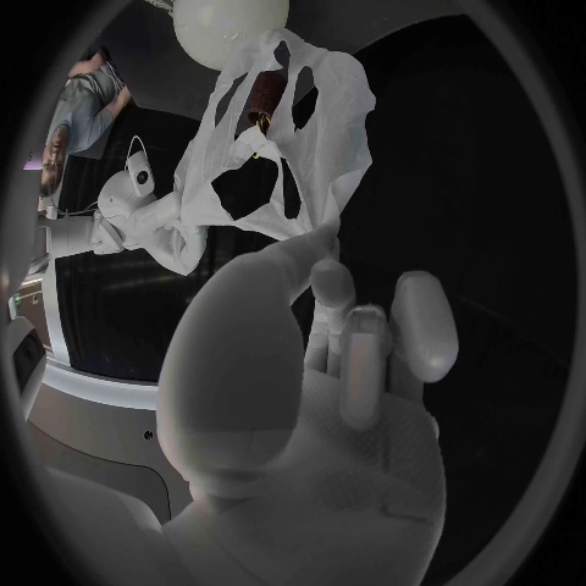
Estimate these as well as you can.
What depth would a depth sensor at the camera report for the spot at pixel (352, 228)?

Relative to the camera, the spot at pixel (352, 228) sits at a depth of 49.8 cm.

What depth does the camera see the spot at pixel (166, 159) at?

The camera is separated from the spot at pixel (166, 159) by 75.6 cm.

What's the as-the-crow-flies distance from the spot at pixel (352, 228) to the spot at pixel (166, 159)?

From the spot at pixel (352, 228) to the spot at pixel (166, 159) it is 118.6 cm.

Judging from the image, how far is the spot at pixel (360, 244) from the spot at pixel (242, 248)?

Measured in 3D, the distance from the spot at pixel (360, 244) to the spot at pixel (242, 248) is 99.2 cm.

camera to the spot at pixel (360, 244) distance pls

The spot at pixel (360, 244) appears at a camera distance of 47.2 cm.

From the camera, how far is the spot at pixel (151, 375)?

Looking through the camera, the spot at pixel (151, 375) is about 102.9 cm away.

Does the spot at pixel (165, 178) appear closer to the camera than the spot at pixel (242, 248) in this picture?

yes

